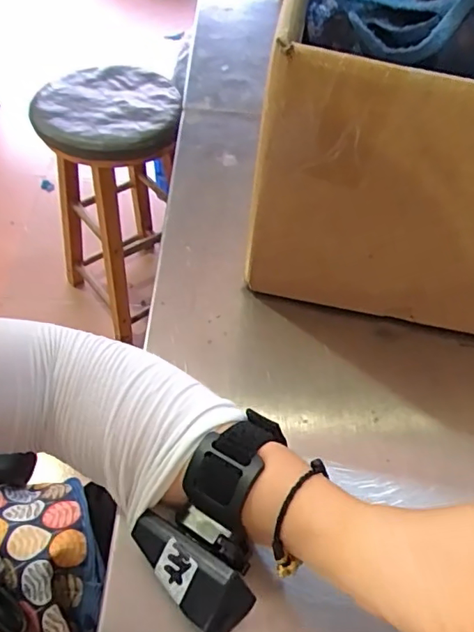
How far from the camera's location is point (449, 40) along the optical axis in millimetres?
302

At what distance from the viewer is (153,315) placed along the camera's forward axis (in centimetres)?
41.0

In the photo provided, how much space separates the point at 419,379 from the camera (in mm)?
406

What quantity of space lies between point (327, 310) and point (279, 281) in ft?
0.170

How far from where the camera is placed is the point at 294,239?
36.6 cm

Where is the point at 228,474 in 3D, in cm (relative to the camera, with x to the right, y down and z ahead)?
(-0.4, 7.8, 24.9)

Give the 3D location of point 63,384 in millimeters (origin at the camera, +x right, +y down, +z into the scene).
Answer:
(-101, 40, 296)

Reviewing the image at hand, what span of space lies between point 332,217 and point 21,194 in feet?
5.126

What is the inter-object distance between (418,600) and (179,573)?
0.374ft

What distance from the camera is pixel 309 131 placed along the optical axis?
0.290 meters

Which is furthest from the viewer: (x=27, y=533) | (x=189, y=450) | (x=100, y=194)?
(x=100, y=194)

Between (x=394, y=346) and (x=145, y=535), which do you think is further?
(x=394, y=346)

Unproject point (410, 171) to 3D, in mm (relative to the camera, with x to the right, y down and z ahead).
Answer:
(102, -85, 299)

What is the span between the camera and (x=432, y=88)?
26.0 cm

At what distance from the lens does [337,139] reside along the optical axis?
0.290m

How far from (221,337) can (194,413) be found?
0.422ft

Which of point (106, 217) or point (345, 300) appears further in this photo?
point (106, 217)

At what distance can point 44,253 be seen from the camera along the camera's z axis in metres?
1.532

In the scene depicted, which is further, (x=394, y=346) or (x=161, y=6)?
(x=161, y=6)

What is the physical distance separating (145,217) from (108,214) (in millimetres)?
309

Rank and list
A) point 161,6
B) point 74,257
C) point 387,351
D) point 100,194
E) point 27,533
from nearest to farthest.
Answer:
point 387,351
point 27,533
point 100,194
point 74,257
point 161,6

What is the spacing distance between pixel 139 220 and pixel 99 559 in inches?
41.57

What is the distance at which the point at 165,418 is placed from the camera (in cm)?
27.5
